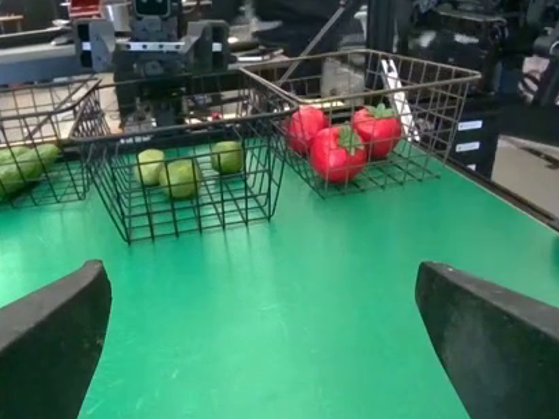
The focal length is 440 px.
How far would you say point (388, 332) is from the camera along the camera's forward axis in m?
0.33

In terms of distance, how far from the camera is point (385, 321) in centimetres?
33.6

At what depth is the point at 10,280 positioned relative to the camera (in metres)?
0.39

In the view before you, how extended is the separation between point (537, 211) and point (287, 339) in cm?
32.3

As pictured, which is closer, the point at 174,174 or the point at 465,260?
the point at 465,260

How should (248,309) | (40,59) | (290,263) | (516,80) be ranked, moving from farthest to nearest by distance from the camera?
(40,59)
(516,80)
(290,263)
(248,309)

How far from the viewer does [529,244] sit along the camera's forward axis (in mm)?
430

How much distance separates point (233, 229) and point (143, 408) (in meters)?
0.23

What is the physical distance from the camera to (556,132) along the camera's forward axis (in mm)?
3363

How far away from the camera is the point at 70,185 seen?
0.59 metres

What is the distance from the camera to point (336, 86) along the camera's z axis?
0.82m

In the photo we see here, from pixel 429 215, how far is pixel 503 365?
0.42 m

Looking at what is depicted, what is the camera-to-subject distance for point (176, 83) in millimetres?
687

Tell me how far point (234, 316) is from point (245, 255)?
86mm

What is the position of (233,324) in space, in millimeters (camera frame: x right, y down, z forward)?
(-36, 88, 336)

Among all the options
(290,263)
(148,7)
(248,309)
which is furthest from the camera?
(148,7)

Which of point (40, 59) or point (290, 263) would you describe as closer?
point (290, 263)

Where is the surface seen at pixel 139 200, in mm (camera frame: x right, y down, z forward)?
(-178, -11, 543)

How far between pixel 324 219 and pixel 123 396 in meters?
0.27

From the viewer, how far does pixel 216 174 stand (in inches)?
24.12

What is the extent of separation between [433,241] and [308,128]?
0.790ft

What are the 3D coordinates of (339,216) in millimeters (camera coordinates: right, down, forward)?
(63, 8, 487)

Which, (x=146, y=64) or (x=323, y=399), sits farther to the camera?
(x=146, y=64)
